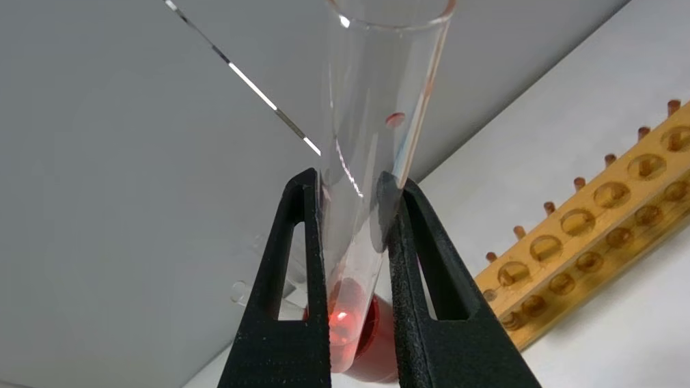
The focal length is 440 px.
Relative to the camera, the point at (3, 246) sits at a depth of 36.9cm.
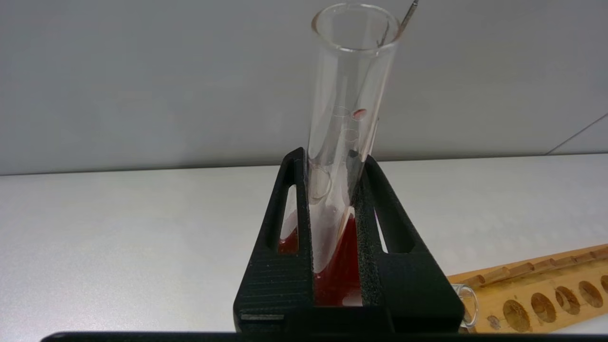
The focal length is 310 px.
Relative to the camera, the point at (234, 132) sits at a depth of 31.0cm.
